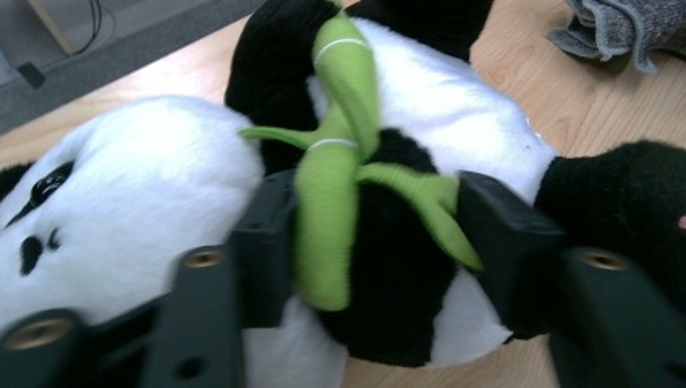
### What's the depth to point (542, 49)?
approximately 0.292 m

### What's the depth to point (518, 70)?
approximately 0.277 m

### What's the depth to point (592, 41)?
approximately 0.284 m

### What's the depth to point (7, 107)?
approximately 1.065 m

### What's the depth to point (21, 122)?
approximately 1.041 m

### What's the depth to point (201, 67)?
approximately 0.261 m

